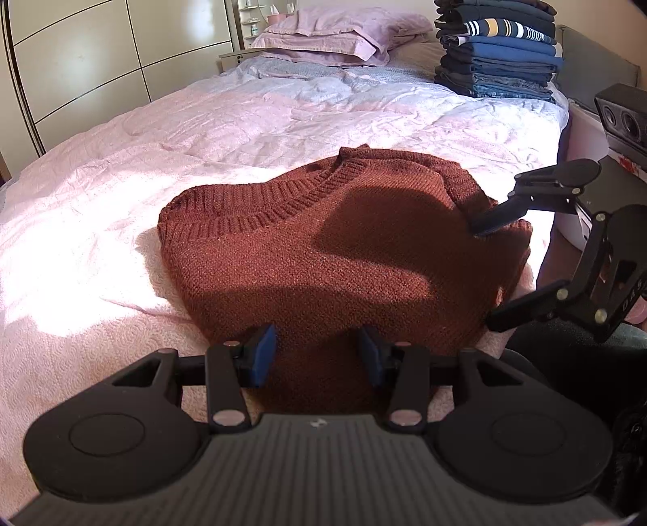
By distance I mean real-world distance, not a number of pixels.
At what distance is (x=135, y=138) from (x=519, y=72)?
1095 millimetres

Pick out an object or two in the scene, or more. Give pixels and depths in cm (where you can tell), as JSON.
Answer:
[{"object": "pale pink bedspread", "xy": [101, 226], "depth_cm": 36.0}, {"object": "rust-brown knit sweater", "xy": [323, 251]}]

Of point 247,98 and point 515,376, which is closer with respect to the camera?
point 515,376

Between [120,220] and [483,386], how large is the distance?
1.469 feet

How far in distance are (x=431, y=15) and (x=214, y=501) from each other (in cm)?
161.9

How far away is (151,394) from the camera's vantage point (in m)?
0.063

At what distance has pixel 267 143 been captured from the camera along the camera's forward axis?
48.2cm

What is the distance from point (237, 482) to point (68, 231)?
0.523 metres

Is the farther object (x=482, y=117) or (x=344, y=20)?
(x=344, y=20)

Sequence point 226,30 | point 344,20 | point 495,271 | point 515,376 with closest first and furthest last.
point 515,376 → point 495,271 → point 344,20 → point 226,30

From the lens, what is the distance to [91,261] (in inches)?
11.80

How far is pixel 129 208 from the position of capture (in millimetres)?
382

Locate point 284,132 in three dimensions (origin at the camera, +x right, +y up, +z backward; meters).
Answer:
(-0.062, 0.238, -0.520)

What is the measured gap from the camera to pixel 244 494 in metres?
0.040

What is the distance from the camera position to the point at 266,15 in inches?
62.66

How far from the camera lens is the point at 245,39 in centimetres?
179.1

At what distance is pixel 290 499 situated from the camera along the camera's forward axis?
0.040 meters

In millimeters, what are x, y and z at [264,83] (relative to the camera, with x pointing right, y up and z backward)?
(-183, 598, -881)
